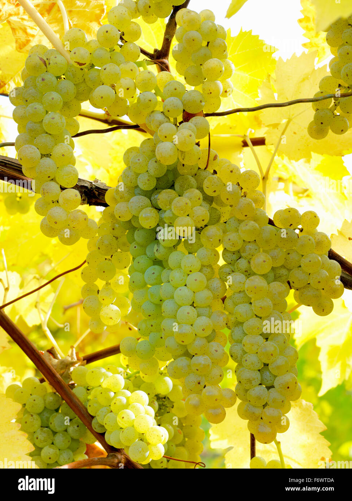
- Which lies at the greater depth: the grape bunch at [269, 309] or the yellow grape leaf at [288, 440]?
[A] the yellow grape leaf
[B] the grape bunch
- A
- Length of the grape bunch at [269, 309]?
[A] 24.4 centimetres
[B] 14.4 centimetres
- B
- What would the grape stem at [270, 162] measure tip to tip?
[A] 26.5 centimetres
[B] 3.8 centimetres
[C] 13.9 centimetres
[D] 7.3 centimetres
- D
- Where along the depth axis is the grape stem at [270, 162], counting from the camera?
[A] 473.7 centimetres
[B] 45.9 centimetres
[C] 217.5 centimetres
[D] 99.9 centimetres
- B
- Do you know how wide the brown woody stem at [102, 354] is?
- 0.7 centimetres.
